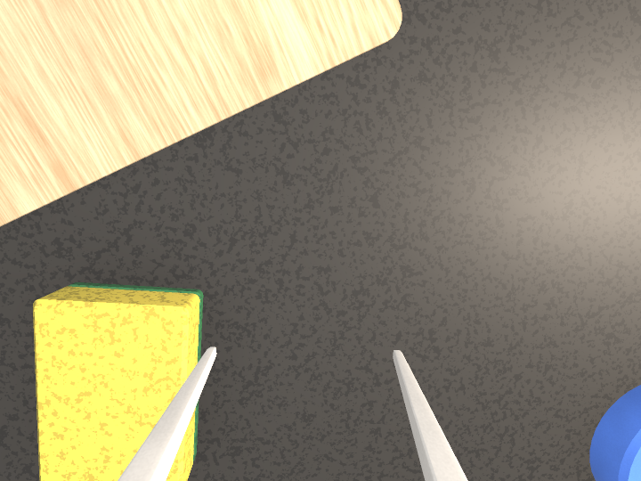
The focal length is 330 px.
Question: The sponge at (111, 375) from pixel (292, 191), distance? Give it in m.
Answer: 0.115m

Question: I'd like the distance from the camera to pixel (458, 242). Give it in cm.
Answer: 17.9cm

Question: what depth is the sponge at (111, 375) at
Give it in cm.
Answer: 14.3cm

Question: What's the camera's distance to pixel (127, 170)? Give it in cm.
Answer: 15.7cm

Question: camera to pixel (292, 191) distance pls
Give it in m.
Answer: 0.166m

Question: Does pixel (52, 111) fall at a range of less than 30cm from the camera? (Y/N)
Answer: Y

